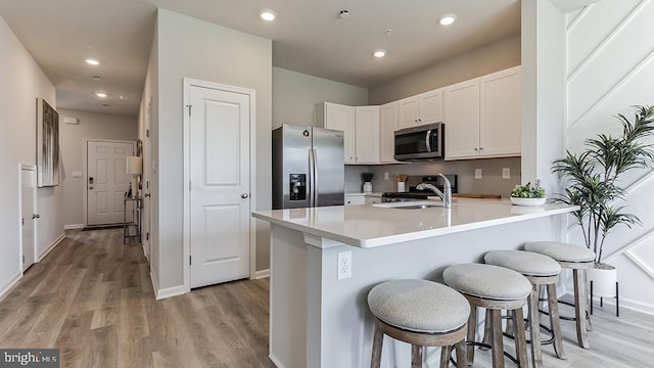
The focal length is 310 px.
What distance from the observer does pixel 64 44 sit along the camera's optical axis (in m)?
3.65

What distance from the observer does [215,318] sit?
2.47m

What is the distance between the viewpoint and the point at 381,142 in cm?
476

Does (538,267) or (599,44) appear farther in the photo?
(599,44)

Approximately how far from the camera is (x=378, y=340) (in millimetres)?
1313

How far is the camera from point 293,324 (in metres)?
1.63

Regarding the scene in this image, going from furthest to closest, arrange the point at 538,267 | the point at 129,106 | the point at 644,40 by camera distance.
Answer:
the point at 129,106
the point at 644,40
the point at 538,267

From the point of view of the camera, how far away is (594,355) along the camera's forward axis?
1.98m

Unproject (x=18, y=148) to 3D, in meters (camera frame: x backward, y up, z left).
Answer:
(-3.49, 0.40, 3.49)

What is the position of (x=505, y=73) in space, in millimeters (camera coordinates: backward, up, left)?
(-3225, 1161, -1867)

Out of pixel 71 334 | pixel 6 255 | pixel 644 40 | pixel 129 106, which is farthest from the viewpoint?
pixel 129 106

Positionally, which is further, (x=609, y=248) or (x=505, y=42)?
(x=505, y=42)

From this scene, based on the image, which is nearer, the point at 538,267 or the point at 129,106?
the point at 538,267

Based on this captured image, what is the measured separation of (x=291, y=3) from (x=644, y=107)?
3121mm

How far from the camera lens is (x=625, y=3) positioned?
8.79 feet

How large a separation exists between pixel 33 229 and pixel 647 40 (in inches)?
269

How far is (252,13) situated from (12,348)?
317 cm

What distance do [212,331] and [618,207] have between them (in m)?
3.59

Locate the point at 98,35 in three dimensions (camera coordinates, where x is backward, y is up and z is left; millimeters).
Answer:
(-3420, 1651, 2536)

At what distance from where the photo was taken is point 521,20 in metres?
2.86

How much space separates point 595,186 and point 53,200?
725 cm

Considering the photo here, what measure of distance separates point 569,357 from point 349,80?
432 cm

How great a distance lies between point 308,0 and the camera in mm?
2762
